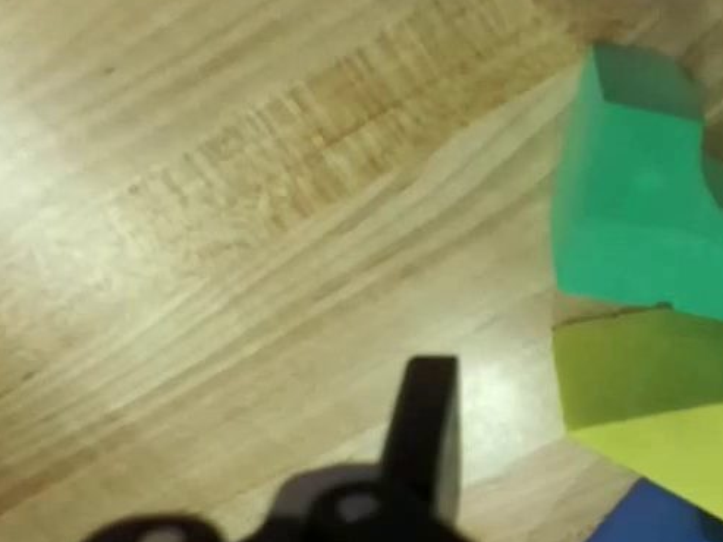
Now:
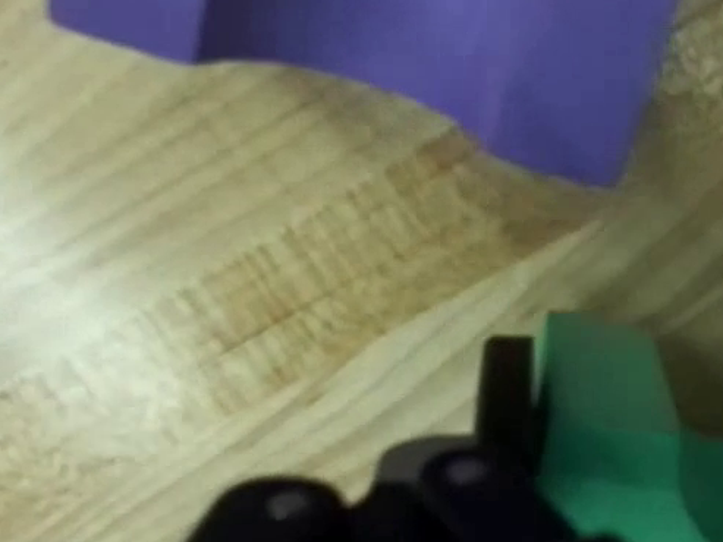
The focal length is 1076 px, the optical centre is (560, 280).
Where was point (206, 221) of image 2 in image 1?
[311, 27]
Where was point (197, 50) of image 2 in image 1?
out of view
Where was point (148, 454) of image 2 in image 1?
[261, 239]
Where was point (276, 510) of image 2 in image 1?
on the gripper
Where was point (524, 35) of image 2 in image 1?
out of view
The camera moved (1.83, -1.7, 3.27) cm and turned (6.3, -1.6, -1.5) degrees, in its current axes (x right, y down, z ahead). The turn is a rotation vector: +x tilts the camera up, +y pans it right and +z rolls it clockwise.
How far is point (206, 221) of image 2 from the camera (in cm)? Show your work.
Same point in image 1: (311, 27)
Lens distortion: small
Corrected for the turn = (311, 27) rotated by (-6.3, 1.6, 1.5) degrees = (352, 144)
Parallax in x = 352 - 206 = 146 px
Pixels from centre = 352 - 560 = -208 px
Depth = (focal length * move right - pixels from centre * move ahead) / parallax = (1076 * 1.83 - (-208) * 3.27) / 146 = (1969.08 - (-680.16)) / 146 = 2649.24 / 146 = 18.1 cm
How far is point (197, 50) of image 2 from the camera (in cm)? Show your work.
Same point in image 1: out of view, so can't triangulate
Estimated depth ≈ 13.5 cm
